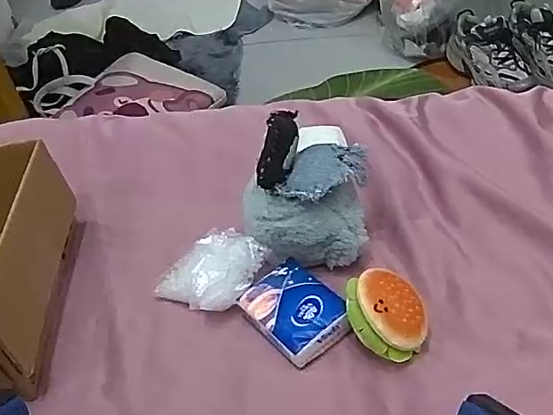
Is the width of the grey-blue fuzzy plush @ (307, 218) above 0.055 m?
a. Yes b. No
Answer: a
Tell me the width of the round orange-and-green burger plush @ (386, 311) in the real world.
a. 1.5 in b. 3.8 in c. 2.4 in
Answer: c
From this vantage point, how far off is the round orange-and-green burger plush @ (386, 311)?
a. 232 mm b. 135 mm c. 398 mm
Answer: c
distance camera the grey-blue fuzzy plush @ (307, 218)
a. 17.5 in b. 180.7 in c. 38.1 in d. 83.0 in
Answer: a
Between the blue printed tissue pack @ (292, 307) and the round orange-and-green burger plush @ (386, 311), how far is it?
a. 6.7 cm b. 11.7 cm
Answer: a
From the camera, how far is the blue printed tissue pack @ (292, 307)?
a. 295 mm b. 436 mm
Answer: b
